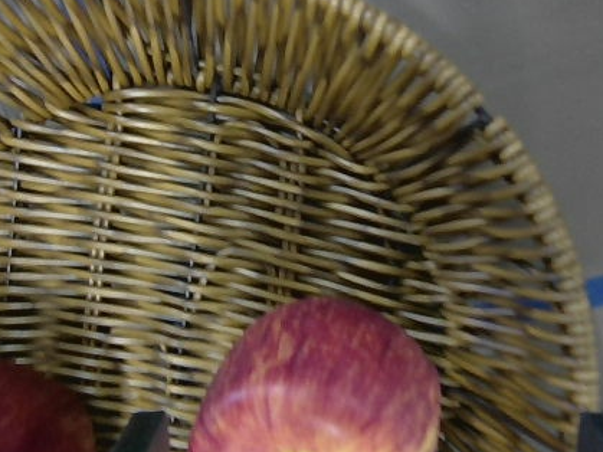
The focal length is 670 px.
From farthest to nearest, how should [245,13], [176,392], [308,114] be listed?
[176,392] → [308,114] → [245,13]

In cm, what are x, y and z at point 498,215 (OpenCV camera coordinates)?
(5.5, -0.3, 18.5)

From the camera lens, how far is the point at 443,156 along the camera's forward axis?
18.8 cm

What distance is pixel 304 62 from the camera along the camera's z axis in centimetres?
19.3

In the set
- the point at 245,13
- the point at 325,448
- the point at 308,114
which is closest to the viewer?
the point at 325,448

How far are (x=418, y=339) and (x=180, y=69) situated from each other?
11.3 cm

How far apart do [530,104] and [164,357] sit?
0.473 ft

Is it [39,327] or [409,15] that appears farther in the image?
[39,327]

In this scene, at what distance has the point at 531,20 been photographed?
20.1cm

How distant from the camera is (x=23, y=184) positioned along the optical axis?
0.738 feet

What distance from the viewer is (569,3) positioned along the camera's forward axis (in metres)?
0.199

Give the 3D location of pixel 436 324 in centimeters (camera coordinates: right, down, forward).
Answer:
(4.3, 3.1, 21.5)

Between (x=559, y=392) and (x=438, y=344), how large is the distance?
40 millimetres

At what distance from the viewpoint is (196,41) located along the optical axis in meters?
0.201

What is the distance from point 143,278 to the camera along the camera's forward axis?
0.740 ft

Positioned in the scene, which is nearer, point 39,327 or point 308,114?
point 308,114

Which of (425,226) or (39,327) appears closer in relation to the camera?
(425,226)

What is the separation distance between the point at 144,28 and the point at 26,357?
0.121 meters

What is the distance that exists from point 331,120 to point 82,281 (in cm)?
10.1

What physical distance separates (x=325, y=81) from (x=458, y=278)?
73 mm

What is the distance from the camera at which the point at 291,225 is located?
8.51 inches

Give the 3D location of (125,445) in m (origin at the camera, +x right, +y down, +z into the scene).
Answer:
(-0.032, 0.041, 0.126)

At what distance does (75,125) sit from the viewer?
21.8cm
